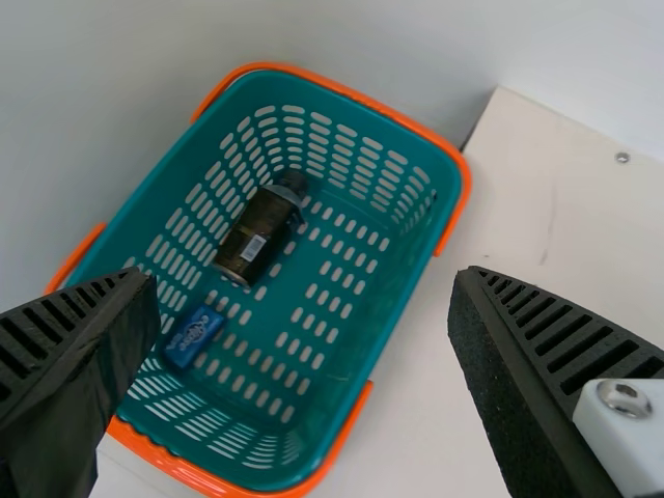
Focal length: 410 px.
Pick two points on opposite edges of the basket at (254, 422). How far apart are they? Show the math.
Physical size ≈ 39.1 cm
Opposite edges: (147, 459), (340, 86)
Size in pixels = √((340 - 147)² + (459 - 86)²) = 420 px
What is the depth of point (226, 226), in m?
0.518
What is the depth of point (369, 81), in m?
0.602
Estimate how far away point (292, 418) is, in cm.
48.6
